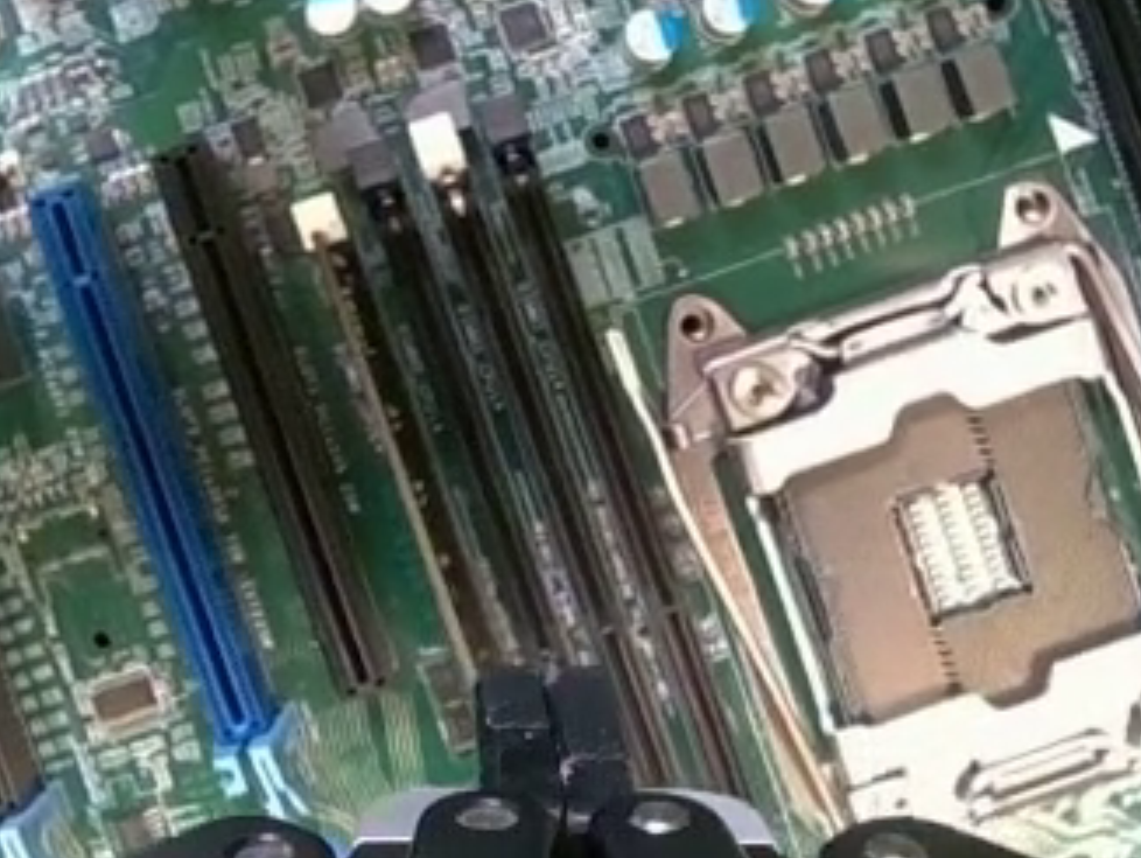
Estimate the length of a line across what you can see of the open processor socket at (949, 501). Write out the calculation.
Physical size ≈ 8.3 cm
Opposite edges: (882, 299), (1049, 797)
Size in pixels = √((1049 - 882)² + (797 - 299)²) = 525 px
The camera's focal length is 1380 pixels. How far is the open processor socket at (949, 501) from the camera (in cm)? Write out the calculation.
Distance from the camera = focal length × physical size / size in pixels = 1380 × 8.3 / 525 = 21.8 cm
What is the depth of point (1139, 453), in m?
0.211
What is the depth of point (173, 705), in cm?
22.3
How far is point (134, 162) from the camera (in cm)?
22.2
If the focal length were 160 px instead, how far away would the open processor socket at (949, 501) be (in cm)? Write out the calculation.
Distance from the camera = focal length × physical size / size in pixels = 160 × 8.3 / 525 = 2.5 cm
